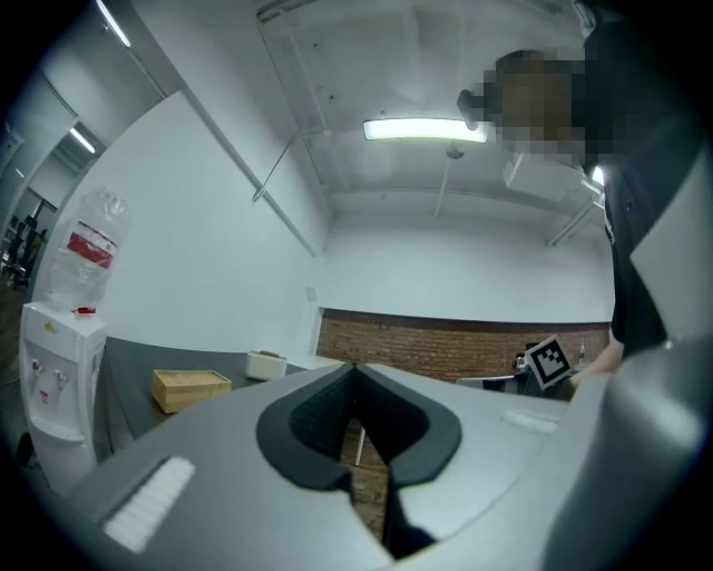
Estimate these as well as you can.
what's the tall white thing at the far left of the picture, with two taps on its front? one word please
dispenser
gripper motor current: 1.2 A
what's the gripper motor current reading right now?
1.2 A
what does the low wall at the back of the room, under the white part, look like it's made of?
brick
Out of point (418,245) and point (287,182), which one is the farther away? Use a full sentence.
In this photo, of point (418,245) and point (287,182), the more distant one is point (418,245).
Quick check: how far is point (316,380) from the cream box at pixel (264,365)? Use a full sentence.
In the real scene, point (316,380) and the cream box at pixel (264,365) are separated by 0.8 m, point to point.
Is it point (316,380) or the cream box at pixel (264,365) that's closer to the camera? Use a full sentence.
The nearer to the camera, of point (316,380) and the cream box at pixel (264,365), is point (316,380).
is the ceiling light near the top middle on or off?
it's on
